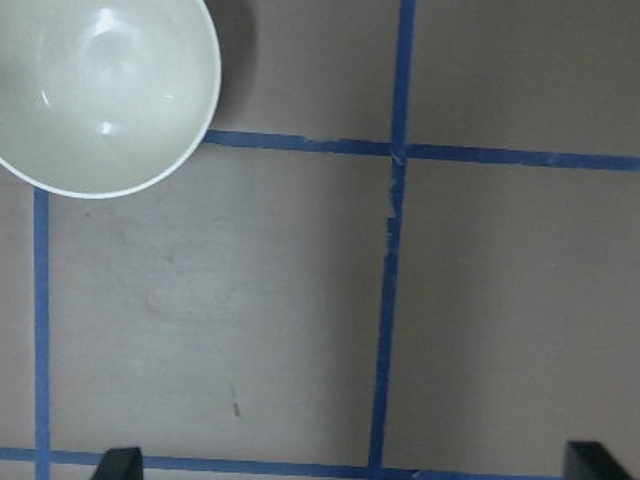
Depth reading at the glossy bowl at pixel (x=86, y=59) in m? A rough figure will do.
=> 0.44 meters
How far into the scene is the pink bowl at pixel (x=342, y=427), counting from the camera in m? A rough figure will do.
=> no pink bowl visible
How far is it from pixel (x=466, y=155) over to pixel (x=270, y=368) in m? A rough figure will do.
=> 0.20 meters
